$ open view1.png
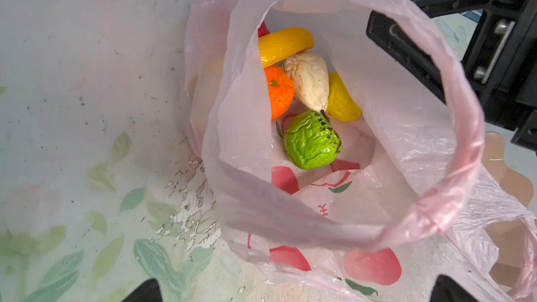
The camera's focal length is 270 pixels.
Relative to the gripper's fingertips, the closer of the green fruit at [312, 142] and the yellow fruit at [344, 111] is the green fruit.
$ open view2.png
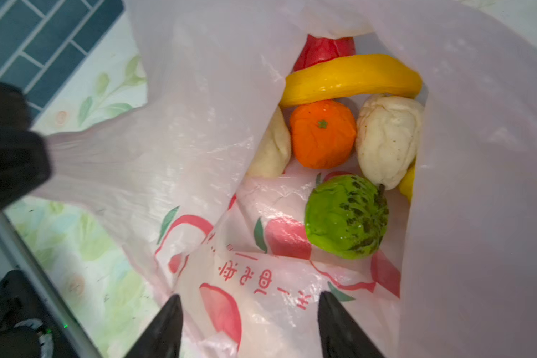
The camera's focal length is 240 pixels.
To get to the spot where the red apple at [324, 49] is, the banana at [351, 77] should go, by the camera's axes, 1.2 cm to the left, 3.9 cm up and 3.6 cm forward.
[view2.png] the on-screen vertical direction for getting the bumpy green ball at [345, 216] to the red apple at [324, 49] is up
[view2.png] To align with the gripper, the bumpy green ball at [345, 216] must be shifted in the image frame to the left.
